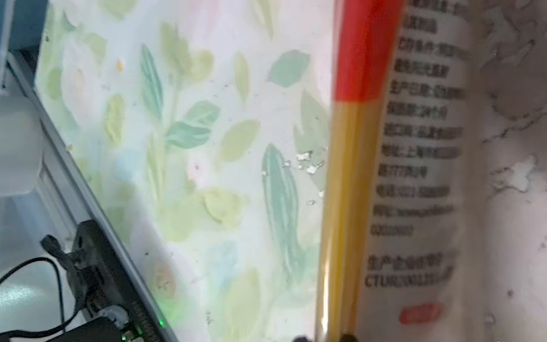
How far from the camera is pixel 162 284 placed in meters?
0.30

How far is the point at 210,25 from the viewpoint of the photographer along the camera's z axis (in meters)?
0.23

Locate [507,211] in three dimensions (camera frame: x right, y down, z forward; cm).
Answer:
(8.2, 1.3, 13.8)

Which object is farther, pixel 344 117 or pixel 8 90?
pixel 8 90

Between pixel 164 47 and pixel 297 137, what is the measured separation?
117 mm

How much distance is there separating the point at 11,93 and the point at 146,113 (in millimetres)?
254

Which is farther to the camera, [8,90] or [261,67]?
[8,90]

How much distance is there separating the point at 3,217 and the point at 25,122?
0.16 metres

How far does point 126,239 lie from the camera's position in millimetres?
330

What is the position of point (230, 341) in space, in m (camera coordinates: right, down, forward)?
(-0.023, 0.092, 0.258)

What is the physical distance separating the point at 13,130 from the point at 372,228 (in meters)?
0.40

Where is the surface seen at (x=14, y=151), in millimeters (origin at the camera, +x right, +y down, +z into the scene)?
(-231, -20, 401)

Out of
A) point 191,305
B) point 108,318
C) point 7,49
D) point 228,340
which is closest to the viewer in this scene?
point 228,340

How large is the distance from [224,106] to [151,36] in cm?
8.1

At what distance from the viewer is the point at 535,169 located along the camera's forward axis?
0.424ft

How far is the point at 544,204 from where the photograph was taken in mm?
129

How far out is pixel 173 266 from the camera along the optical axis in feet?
0.95

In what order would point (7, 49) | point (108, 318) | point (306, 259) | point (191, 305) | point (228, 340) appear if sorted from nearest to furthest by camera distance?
point (306, 259) → point (228, 340) → point (191, 305) → point (108, 318) → point (7, 49)

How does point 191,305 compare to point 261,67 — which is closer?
point 261,67

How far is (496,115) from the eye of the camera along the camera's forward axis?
0.13 meters

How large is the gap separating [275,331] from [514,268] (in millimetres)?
131

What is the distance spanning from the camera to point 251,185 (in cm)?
22.4

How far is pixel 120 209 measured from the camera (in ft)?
1.08
